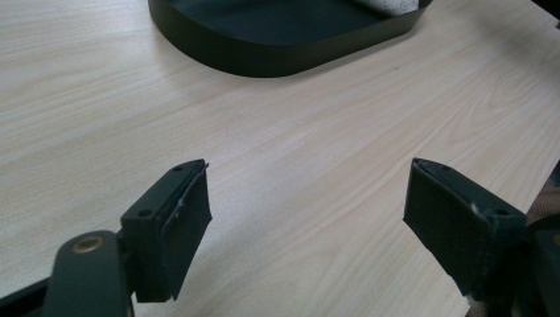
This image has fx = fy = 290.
[request] What's nearer the camera in this picture, pixel [79, 214] or pixel [250, 123]?
[reply] pixel [79, 214]
[request] Pixel [79, 214] to the tray seen at [278, 56], how far in cm? No need to be exact. Leave out the unit.
[reply] 15
[request] How far does the tray seen at [278, 56] lie from the point of view of this shot in cm? No need to be exact. Leave out the unit.
[reply] 19
[request] quick q: pixel [189, 215] under 4 cm from the cam? (yes/no)
[reply] no
[request] Estimate how far from the lens pixel [169, 86] is. Give it in cm. No need to be exact. Leave out the unit.
[reply] 18
[request] In this image, which is closer: pixel [527, 25] or pixel [456, 274]?
[reply] pixel [456, 274]
[request] Estimate the camera's range to pixel [358, 210]. Give it in cm. No need to be exact. Leave out the unit.
[reply] 17
